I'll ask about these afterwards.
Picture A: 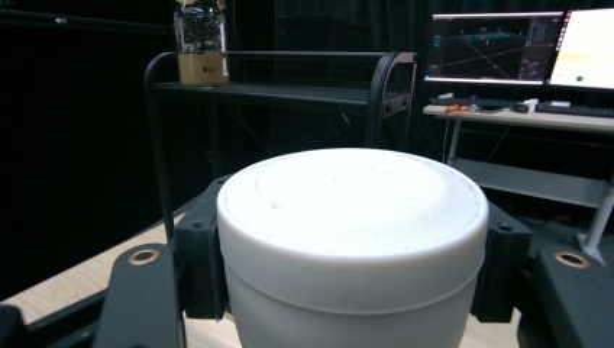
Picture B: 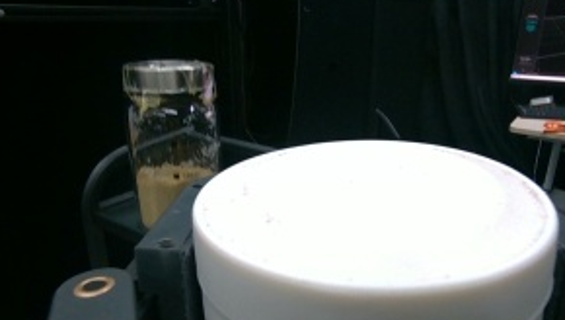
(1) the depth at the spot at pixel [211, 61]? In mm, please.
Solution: about 1548 millimeters
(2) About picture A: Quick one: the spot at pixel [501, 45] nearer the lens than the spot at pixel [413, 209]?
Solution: no
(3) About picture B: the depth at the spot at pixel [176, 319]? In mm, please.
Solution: about 77 millimeters
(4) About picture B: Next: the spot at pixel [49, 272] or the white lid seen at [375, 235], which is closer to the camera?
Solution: the white lid seen at [375, 235]
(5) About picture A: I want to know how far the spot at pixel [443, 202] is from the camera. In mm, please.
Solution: about 69 millimeters
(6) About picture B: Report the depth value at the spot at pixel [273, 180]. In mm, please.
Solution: about 82 millimeters
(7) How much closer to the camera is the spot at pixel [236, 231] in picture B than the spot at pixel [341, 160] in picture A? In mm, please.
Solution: 26 millimeters
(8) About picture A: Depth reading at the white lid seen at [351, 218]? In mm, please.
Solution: about 64 millimeters
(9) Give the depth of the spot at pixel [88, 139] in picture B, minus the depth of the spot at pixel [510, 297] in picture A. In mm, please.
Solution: 1202 millimeters
